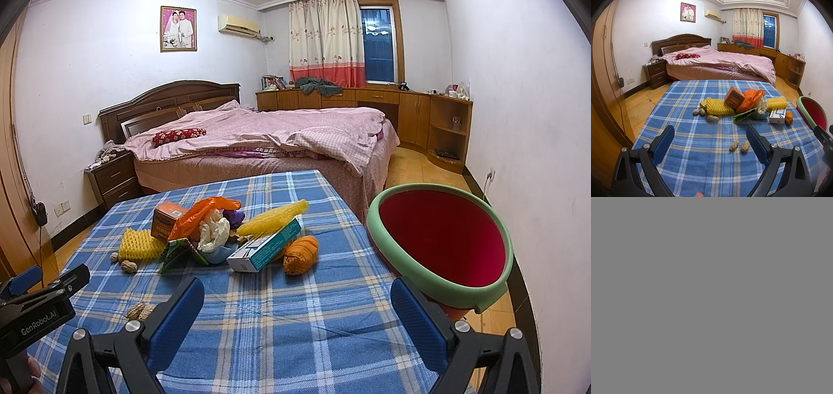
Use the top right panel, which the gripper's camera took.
**Question:** What's the distance from my viewpoint to the bed at (719, 66)? Reply in plain English.
**Answer:** Maybe 107.8 cm.

**Question:** What's the depth of the surface at (741, 50) in this frame? Reply in plain English.
**Answer:** 285.7 cm from the camera.

**Question:** Does the surface at (718, 35) lie farther from the camera than the orange box at (733, 98)? True or false?
**Answer:** true

**Question:** Nearer to camera: the nightstand at (656, 74), or the orange bag at (751, 98)? Reply in plain English.
**Answer:** Going with the orange bag.

